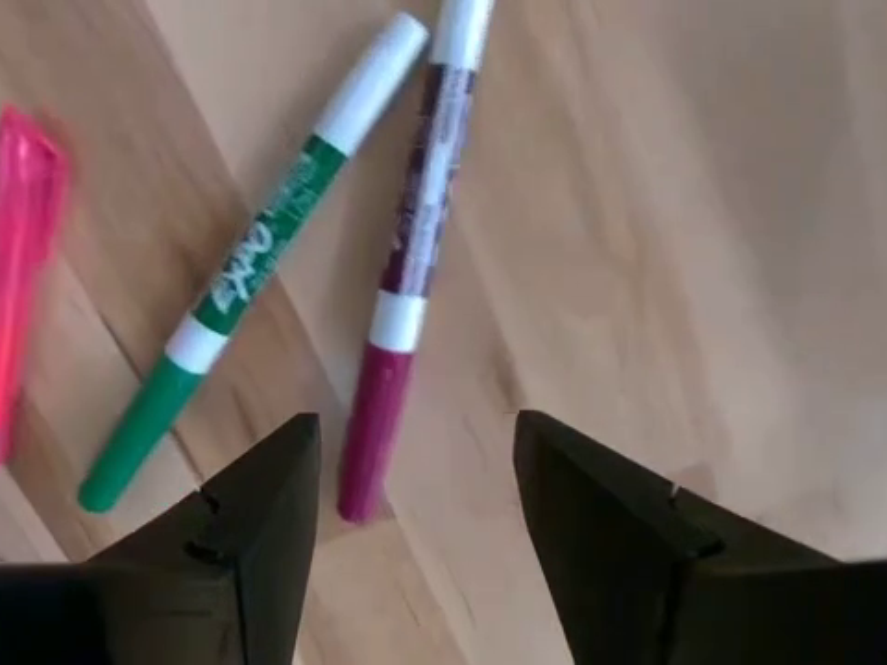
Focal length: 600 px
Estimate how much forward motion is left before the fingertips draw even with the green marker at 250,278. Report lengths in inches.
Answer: ~1.3 inches
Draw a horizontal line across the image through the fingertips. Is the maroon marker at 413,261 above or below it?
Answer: Above
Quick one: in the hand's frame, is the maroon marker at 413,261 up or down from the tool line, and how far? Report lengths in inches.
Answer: 0.9 inches up
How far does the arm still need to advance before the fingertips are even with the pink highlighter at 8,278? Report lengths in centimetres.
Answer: ~3.4 centimetres
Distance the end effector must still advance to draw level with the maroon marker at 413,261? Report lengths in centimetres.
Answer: ~3.4 centimetres
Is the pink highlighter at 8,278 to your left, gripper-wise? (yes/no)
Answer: Yes
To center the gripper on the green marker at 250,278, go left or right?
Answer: Left
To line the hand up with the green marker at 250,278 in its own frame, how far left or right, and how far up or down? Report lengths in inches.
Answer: 1.4 inches left, then 0.8 inches up
